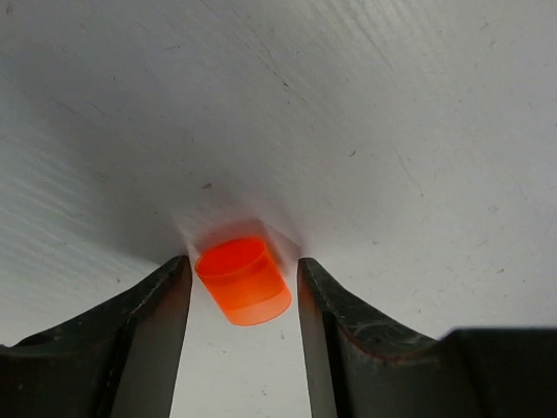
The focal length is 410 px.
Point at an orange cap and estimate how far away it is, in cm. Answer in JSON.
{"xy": [237, 270], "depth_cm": 13.8}
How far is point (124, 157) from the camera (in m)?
0.119
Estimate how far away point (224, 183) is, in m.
0.130
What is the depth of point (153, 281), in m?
0.109
